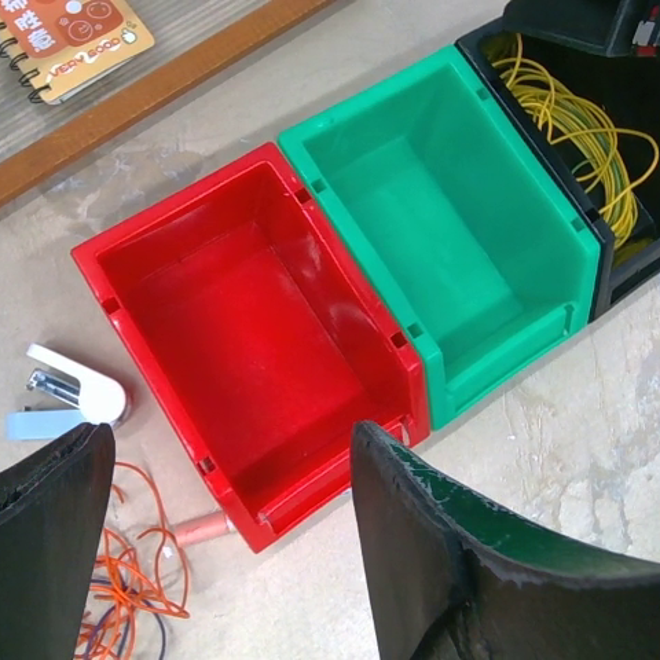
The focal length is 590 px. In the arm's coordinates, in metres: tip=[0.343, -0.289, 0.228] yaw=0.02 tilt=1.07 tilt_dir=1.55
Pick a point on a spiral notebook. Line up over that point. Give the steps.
Spiral notebook: at (68, 35)
Where the gripper would land: (217, 456)
Gap right in the picture: about -0.098 m
Gap up in the picture: about 0.253 m
Picture right, in the arm's axes = (cos(yaw), sin(yaw)) = (cos(0.02), sin(0.02)) = (1.000, 0.020)
Picture up, in the arm's axes = (-sin(yaw), cos(yaw)) = (-0.020, 1.000)
Move = gap right * picture right + gap up * picture up = -0.098 * (1.000, 0.020) + 0.253 * (-0.020, 1.000) = (-0.103, 0.251) m
Goal = tip + move = (0.343, -0.289) + (-0.103, 0.251) = (0.240, -0.038) m
Length of the move = sqrt((-0.103)^2 + 0.251^2) = 0.271 m
Lined up before moving (within 0.02 m)? 0.271 >= 0.02, so no
